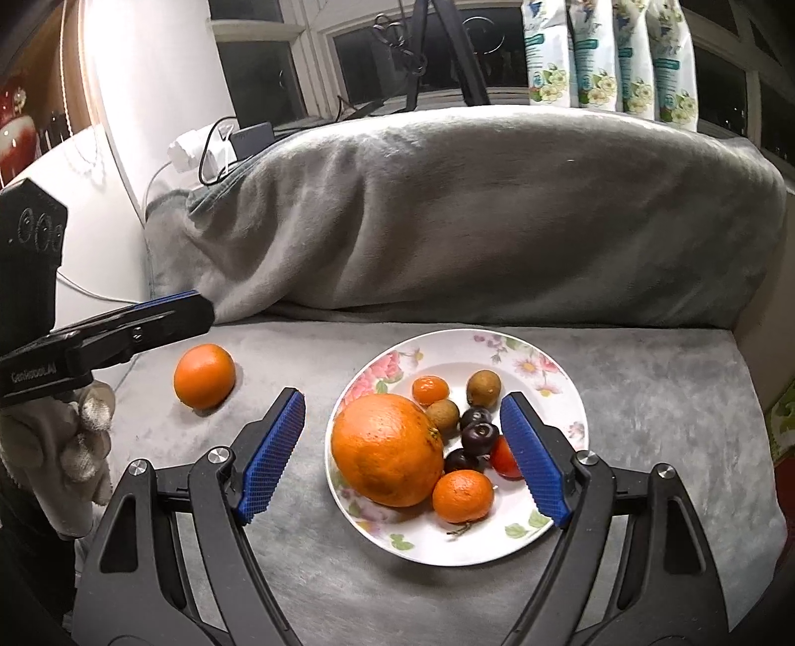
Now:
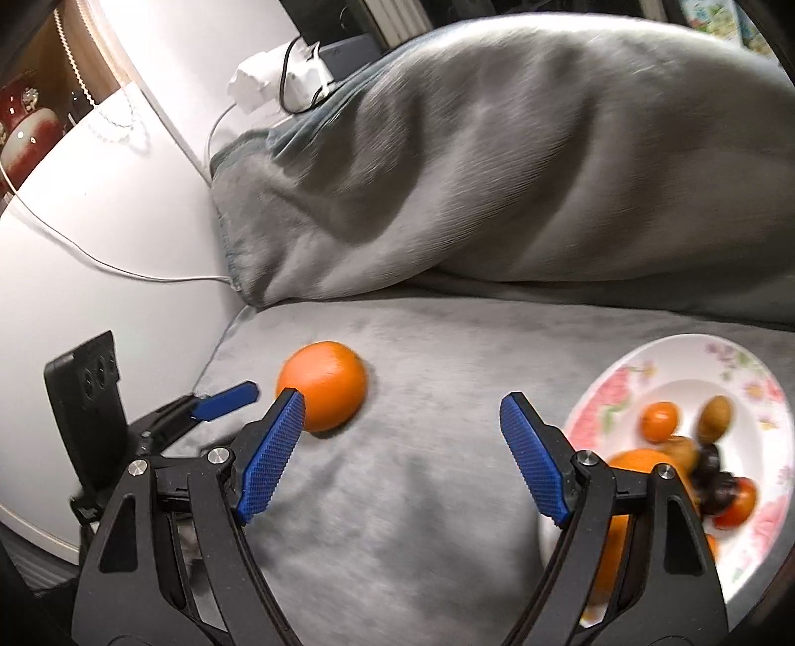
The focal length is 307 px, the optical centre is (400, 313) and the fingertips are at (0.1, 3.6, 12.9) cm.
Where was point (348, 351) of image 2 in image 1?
[223, 351]
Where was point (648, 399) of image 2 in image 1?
[419, 375]
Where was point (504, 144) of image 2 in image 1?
[314, 211]
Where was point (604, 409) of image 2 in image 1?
[378, 380]
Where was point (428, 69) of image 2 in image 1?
[279, 164]
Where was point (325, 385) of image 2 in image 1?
[205, 373]
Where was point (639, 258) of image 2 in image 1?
[411, 280]
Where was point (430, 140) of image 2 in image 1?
[280, 210]
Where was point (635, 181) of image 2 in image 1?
[388, 227]
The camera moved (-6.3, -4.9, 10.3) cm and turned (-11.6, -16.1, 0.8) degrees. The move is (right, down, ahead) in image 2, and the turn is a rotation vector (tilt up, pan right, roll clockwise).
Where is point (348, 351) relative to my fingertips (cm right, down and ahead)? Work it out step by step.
Match in image 1: (223, 351)
Lens distortion: too large to triangulate
Depth ≈ 22.6 cm
Right of the camera = (x − centre x) × depth ÷ focal length = (348 − 400) × 22.6 ÷ 307 = -3.8 cm
Down from the camera = (y − centre y) × depth ÷ focal length = (351 − 313) × 22.6 ÷ 307 = 2.8 cm
Offset = (right, down, depth) − fingertips = (-3.8, 2.8, 22.6) − (0.1, 3.6, 12.9) = (-3.9, -0.8, 9.7) cm
Would closing now pinch that exact spot? no
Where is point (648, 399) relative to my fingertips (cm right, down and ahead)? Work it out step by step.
Match in image 1: (419, 375)
Lens distortion: too large to triangulate
Depth ≈ 13.1 cm
Right of the camera ≈ 14.7 cm
Down from the camera ≈ 5.1 cm
Offset = (right, down, depth) − fingertips = (14.7, 5.1, 13.1) − (0.1, 3.6, 12.9) = (14.6, 1.5, 0.2) cm
Would closing now pinch that exact spot? no
